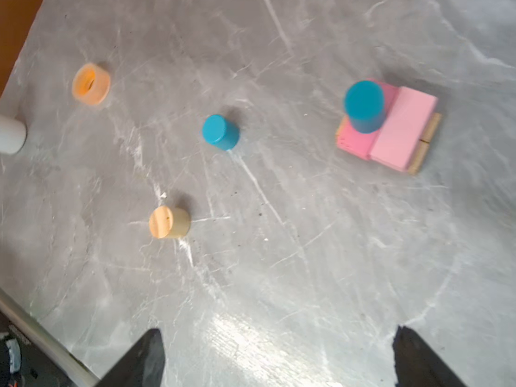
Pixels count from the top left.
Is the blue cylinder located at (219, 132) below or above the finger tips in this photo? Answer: above
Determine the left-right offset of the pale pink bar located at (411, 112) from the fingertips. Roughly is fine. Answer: right by 11 centimetres
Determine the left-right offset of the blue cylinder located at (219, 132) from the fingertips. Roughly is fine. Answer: left by 6 centimetres
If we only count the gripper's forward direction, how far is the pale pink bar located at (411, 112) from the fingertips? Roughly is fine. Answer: approx. 18 centimetres
